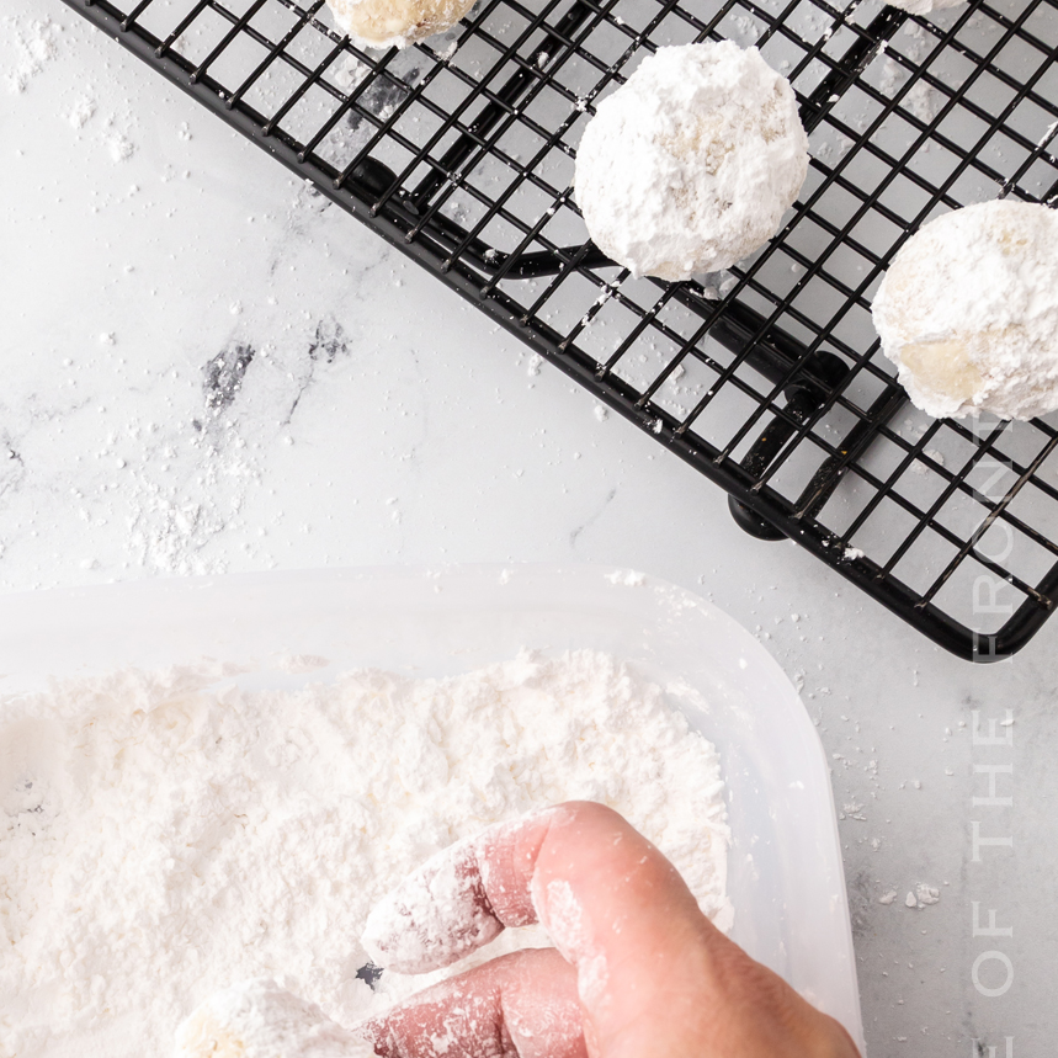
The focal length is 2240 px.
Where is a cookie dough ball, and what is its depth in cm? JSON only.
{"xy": [691, 163], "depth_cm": 34.3}
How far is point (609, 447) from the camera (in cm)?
39.2
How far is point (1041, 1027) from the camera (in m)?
0.384
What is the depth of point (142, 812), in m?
0.374
